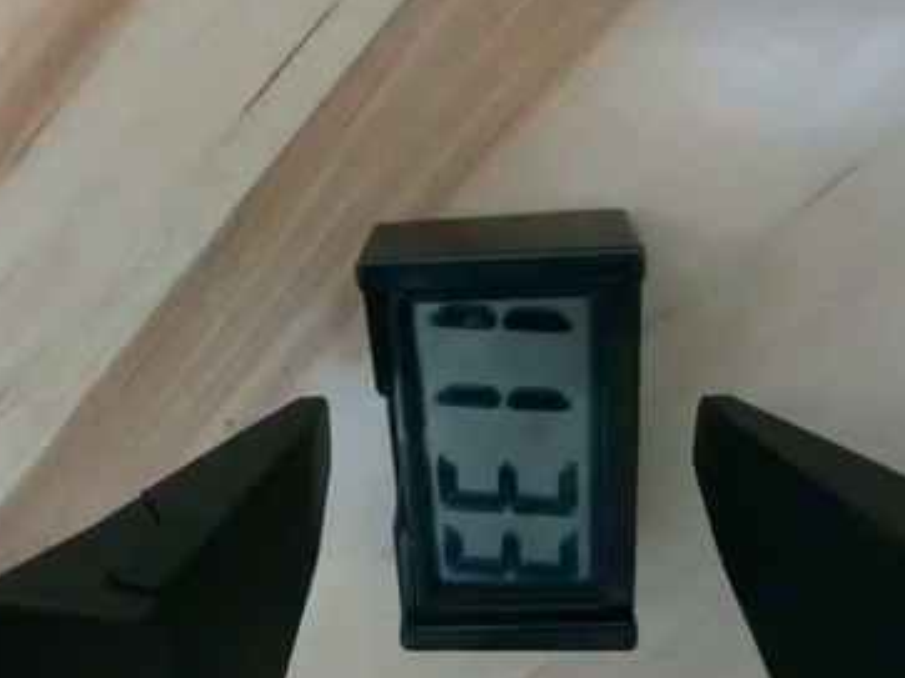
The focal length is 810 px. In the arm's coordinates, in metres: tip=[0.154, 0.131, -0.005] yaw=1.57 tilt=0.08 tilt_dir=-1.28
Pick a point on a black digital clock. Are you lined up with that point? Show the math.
Black digital clock: pixel (504, 439)
Spot straight below the gripper: (520, 424)
Gap right in the picture: about -0.003 m
Gap up in the picture: about 0.005 m
Picture right, in the arm's axes = (cos(yaw), sin(yaw)) = (cos(1.57), sin(1.57)) = (0.001, 1.000)
Picture up, in the arm's axes = (-sin(yaw), cos(yaw)) = (-1.000, 0.001)
Move = gap right * picture right + gap up * picture up = -0.003 * (0.001, 1.000) + 0.005 * (-1.000, 0.001) = (-0.005, -0.003) m
New position = tip + move = (0.154, 0.131) + (-0.005, -0.003) = (0.149, 0.128) m
Distance to move = sqrt((-0.005)^2 + (-0.003)^2) = 0.006 m
Lined up (within 0.02 m)? 0.006 < 0.02, so yes
